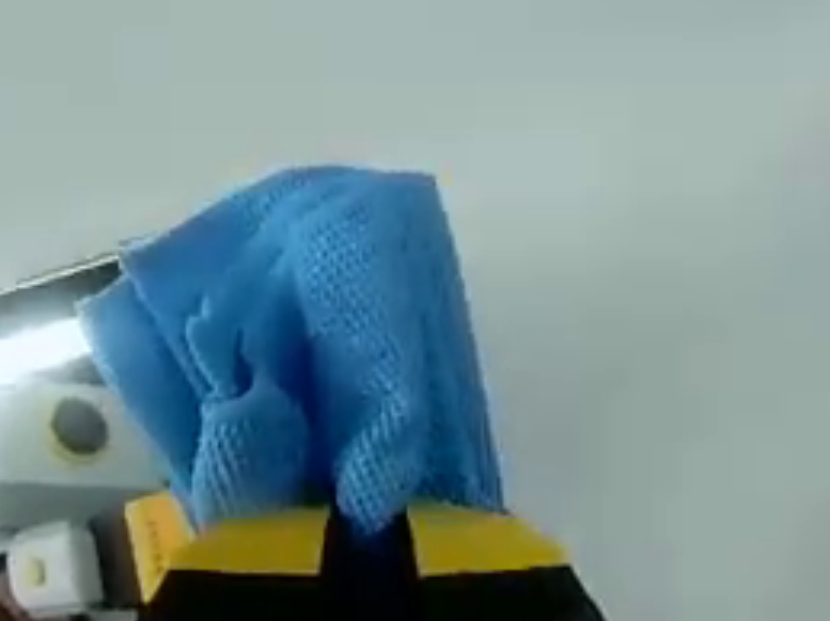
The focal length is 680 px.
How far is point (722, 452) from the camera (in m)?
0.19
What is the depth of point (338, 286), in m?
0.12
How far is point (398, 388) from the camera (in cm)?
11.1
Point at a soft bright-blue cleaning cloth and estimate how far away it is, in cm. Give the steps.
Position in the image: (325, 334)
Edge pixels: (122, 395), (470, 323)
Apparent size = √((470 − 122)² + (395 − 323)²) = 355 px
True size ≈ 6.5 cm
Depth = focal length × true size ÷ apparent size = 680 × 6.5 ÷ 355 = 12.5 cm
